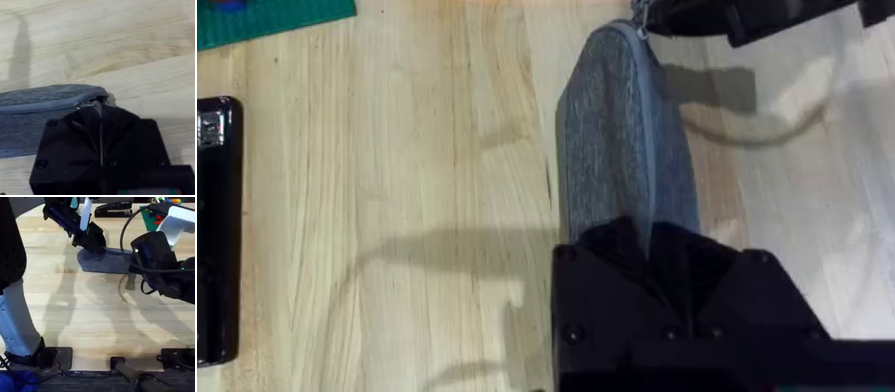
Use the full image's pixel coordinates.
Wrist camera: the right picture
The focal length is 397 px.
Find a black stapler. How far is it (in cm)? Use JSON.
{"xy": [217, 228], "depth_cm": 26.7}
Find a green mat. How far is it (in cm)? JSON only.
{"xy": [273, 20], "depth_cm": 30.7}
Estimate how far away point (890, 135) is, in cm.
29.7
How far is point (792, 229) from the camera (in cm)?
28.2
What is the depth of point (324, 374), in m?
0.261
